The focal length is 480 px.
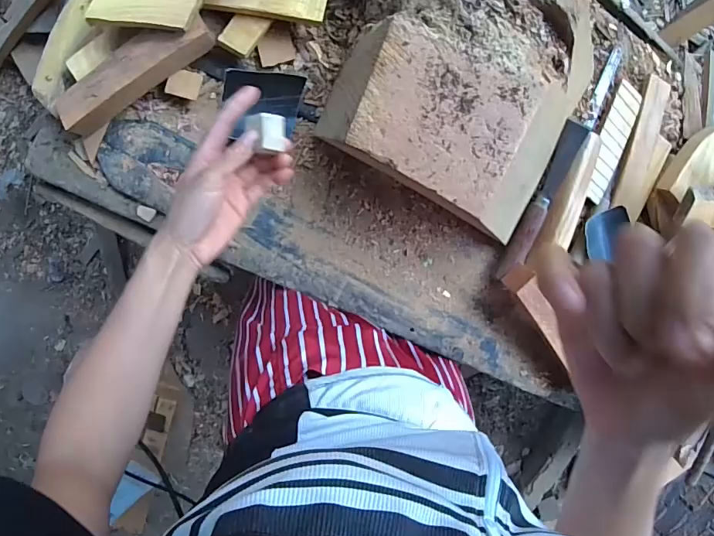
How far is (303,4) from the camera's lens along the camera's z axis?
19.29 inches

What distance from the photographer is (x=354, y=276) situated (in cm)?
65.7

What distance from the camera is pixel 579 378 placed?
0.668ft

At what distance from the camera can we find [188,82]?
1.706ft

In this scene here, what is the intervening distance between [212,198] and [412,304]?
0.379 metres

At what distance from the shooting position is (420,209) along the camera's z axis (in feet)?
2.134

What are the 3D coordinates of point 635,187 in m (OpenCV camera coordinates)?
(0.444, -0.134, 0.657)

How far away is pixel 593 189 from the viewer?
64.5 centimetres

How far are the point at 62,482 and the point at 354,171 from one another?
0.502 metres

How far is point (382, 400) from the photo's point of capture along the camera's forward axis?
0.390 metres

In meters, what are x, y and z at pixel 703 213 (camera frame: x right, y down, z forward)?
(0.506, -0.089, 0.554)

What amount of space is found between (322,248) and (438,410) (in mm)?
308

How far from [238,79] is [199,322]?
2.885 ft

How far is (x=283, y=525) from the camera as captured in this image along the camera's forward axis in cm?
16.1

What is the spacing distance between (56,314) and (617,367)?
1406 mm

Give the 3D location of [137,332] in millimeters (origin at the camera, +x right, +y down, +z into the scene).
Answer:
(-170, 49, 339)

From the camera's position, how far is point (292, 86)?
1.820ft
